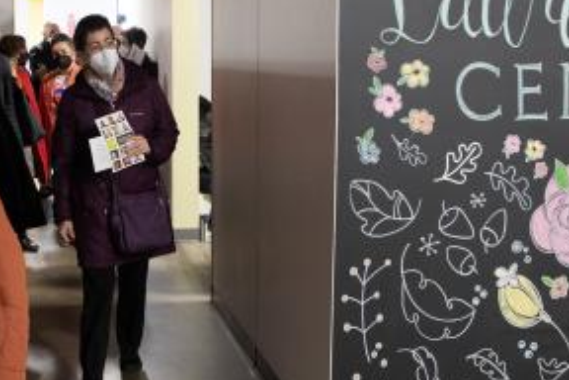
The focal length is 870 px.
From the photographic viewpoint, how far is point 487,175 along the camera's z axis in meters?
2.98

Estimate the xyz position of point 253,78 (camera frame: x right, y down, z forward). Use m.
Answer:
(-0.13, -0.49, 3.83)

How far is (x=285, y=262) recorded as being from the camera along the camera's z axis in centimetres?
344

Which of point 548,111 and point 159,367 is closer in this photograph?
point 548,111

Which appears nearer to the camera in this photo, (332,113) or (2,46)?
(332,113)

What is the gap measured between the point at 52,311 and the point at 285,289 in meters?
1.76

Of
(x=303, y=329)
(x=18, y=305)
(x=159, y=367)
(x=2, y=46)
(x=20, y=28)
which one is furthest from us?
(x=20, y=28)

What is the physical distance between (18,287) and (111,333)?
1648mm

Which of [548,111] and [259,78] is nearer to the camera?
[548,111]

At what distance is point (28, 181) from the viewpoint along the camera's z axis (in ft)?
14.6

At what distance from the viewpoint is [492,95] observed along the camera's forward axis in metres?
2.95

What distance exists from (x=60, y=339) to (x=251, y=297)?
3.32ft

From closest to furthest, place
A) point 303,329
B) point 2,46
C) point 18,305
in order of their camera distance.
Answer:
point 18,305 → point 303,329 → point 2,46

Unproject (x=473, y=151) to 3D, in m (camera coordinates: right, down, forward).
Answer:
(0.60, -0.13, 2.95)

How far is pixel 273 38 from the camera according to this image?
348 cm

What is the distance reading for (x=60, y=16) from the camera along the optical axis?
14.3m

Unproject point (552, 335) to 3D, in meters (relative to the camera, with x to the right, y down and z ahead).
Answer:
(0.88, 0.48, 3.14)

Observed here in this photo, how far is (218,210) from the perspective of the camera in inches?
186

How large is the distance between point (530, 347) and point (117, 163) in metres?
1.58

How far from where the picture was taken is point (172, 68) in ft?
20.2

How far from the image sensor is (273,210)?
3.59m

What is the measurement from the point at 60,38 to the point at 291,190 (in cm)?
430

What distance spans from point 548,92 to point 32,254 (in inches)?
153
